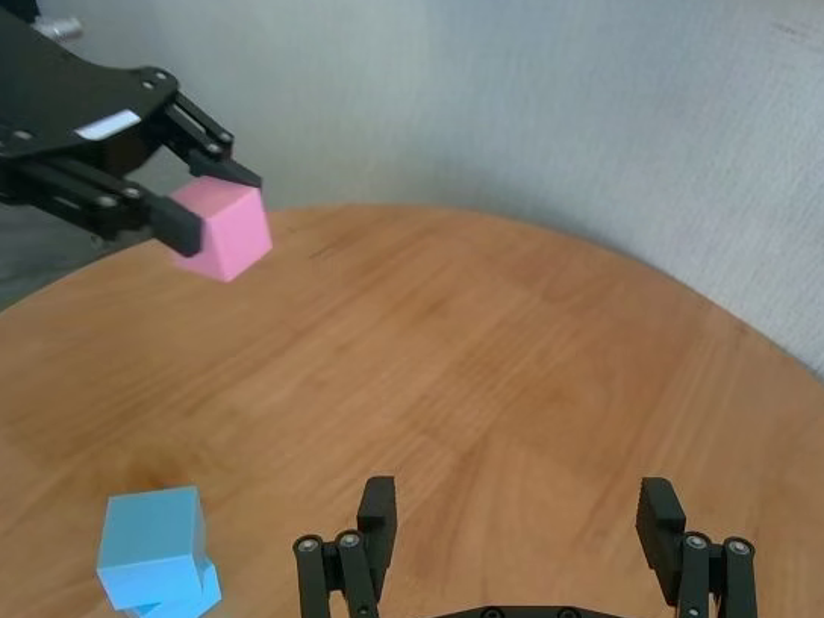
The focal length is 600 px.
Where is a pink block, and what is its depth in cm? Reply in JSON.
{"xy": [230, 211], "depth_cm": 24.2}
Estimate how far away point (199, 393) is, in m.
0.339
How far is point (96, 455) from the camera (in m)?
0.298
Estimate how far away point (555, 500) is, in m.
0.327
